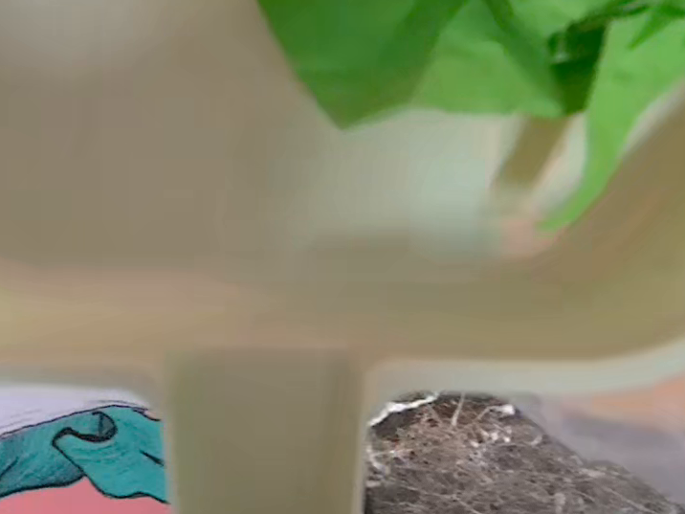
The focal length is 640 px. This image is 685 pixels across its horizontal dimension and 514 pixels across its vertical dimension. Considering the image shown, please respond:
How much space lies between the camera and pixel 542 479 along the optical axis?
39.2 centimetres

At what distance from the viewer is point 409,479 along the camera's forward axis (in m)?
0.455

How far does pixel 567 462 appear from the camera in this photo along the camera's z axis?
38.2cm

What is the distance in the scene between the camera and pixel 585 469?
375mm

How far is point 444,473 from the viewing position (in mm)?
436

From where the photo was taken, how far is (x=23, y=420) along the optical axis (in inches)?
14.65
